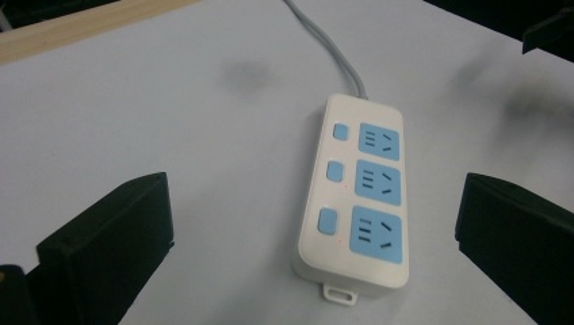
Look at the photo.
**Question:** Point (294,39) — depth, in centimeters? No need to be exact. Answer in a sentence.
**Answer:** The range from the camera to point (294,39) is 38 cm.

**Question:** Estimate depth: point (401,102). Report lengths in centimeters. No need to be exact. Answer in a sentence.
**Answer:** As far as I can tell, point (401,102) is 32 cm from the camera.

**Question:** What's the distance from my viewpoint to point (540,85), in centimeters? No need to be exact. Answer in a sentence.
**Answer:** Point (540,85) appears at a camera distance of 39 cm.

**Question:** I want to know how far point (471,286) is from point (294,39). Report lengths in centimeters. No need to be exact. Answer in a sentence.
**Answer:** The vector from point (471,286) to point (294,39) has a length of 32 cm.

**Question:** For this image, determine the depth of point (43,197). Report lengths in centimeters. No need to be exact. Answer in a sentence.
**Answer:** Relative to the camera, point (43,197) sits at a depth of 20 cm.

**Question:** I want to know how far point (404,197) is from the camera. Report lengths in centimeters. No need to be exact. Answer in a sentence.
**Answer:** Along the camera's viewing axis, point (404,197) is 21 cm out.

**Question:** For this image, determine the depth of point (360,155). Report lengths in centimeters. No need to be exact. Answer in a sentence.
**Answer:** The estimated depth of point (360,155) from the camera is 23 cm.

